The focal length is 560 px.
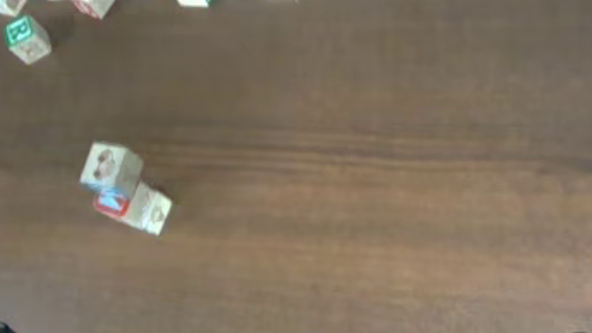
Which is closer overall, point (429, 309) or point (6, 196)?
point (429, 309)

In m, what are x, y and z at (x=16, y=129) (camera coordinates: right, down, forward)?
(-0.273, -0.036, 0.537)

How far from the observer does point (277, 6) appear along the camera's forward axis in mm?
533

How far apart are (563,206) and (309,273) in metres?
0.197

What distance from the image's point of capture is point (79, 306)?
458 millimetres

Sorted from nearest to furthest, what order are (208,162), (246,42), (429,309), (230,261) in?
1. (429,309)
2. (230,261)
3. (208,162)
4. (246,42)

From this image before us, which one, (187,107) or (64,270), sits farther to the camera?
(187,107)

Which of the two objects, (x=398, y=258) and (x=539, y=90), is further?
(x=539, y=90)

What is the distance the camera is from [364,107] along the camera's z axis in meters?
0.476

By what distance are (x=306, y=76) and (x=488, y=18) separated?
0.547ft

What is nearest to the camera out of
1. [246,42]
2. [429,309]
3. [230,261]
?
[429,309]

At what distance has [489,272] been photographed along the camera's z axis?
409 millimetres

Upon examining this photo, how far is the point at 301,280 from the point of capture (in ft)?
1.417

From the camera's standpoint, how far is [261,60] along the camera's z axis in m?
0.513

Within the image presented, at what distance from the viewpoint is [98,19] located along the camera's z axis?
56.9 centimetres

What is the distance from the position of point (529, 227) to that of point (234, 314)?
0.762 ft

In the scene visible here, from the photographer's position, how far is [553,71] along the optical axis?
0.456m

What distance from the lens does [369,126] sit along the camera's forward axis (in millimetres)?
469

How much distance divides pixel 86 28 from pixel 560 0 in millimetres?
453

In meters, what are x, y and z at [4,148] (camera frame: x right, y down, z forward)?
(-0.282, -0.018, 0.531)

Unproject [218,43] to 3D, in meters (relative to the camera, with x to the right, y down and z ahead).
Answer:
(-0.074, -0.117, 0.529)

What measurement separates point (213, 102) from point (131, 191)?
0.131 m

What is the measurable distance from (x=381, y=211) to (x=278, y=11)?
8.72 inches
